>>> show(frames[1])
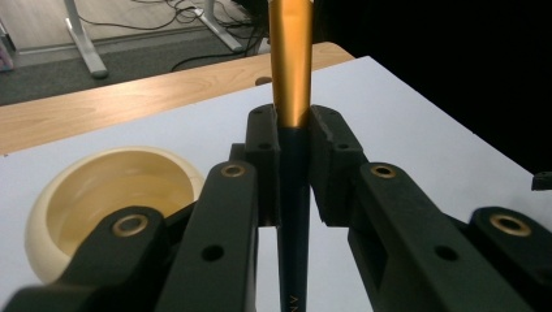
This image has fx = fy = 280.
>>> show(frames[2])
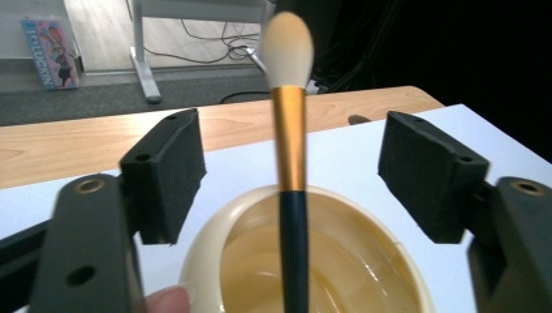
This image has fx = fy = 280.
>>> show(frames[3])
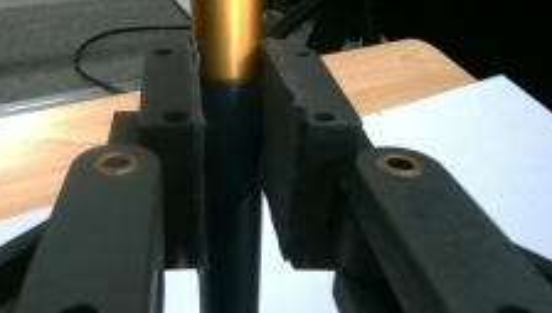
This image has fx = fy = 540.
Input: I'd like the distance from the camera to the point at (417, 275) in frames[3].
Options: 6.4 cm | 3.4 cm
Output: 6.4 cm
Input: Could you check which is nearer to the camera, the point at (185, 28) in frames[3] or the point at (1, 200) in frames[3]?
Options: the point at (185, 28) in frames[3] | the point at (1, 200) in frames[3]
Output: the point at (1, 200) in frames[3]
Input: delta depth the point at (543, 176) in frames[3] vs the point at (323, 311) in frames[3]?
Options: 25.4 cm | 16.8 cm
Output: 16.8 cm
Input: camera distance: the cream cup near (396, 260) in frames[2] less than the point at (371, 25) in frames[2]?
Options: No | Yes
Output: Yes
